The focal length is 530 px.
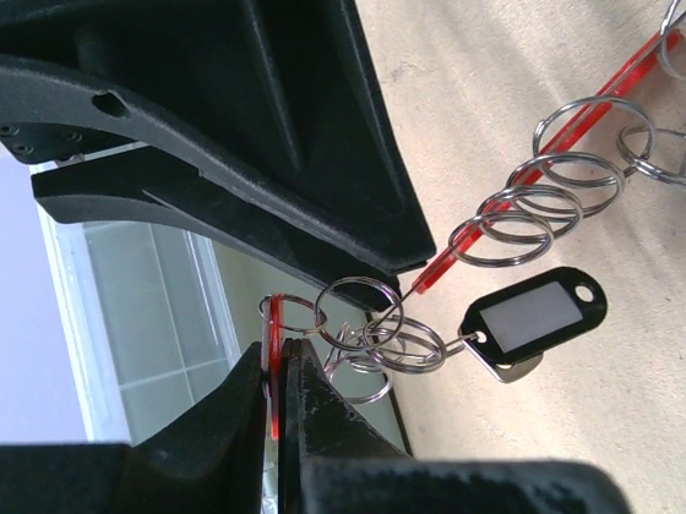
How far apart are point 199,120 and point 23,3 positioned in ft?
0.149

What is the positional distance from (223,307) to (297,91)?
240 mm

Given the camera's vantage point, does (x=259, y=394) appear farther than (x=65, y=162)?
No

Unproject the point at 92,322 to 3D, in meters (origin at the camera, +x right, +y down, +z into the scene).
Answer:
(-0.169, 0.044, 0.344)

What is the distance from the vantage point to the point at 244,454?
0.075m

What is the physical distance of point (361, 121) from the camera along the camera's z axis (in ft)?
0.426

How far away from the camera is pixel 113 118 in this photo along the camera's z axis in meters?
0.120

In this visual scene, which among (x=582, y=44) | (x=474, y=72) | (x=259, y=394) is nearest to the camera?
(x=259, y=394)

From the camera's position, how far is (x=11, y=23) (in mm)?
112

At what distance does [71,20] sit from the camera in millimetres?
116

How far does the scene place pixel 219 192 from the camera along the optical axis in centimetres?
16.0

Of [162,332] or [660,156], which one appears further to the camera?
[162,332]

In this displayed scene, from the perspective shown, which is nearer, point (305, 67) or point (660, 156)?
point (305, 67)

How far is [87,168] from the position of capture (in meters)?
0.162

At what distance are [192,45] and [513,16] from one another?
0.136 m

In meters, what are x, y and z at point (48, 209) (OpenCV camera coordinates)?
(-0.098, -0.016, 0.169)

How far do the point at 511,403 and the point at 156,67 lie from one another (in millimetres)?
224

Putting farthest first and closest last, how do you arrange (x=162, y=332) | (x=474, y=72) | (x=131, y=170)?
(x=162, y=332) > (x=474, y=72) > (x=131, y=170)

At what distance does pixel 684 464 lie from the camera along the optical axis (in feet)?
0.597

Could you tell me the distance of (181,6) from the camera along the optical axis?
124mm

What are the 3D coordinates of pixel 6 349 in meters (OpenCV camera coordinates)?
(-0.366, 0.101, 0.546)

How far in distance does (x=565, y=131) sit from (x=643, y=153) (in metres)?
0.024

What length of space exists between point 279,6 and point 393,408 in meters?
0.322
